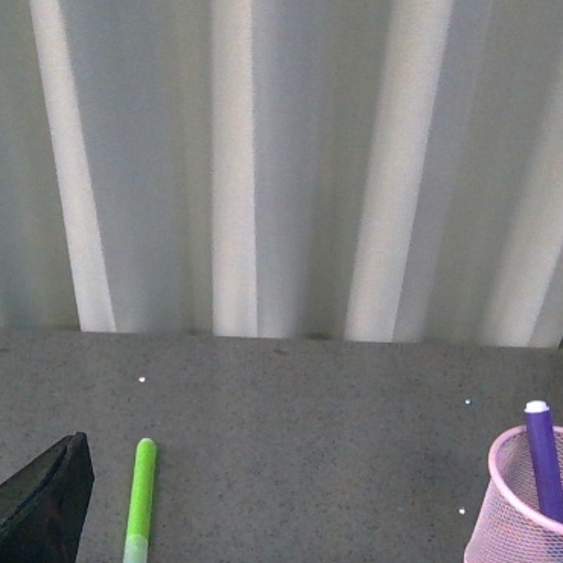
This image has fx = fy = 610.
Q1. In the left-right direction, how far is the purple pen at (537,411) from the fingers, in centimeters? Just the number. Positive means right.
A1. 15.4

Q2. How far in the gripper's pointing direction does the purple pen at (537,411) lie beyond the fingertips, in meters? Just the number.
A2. 0.222

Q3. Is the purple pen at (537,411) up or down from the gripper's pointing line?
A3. down

